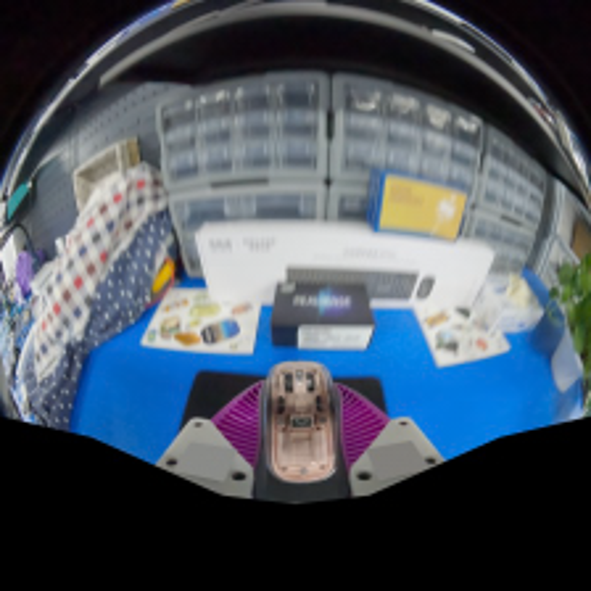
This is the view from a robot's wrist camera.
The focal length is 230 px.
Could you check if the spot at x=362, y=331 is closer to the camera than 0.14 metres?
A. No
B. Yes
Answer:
A
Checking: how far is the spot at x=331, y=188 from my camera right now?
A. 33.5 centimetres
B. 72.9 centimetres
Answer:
A
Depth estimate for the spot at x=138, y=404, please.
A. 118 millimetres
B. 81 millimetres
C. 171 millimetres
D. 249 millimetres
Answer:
D
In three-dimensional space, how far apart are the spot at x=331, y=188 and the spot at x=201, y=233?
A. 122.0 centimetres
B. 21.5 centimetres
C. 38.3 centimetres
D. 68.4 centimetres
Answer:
B
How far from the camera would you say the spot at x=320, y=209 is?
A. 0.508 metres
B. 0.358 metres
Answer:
B
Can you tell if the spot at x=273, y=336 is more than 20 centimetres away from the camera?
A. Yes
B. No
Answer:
A
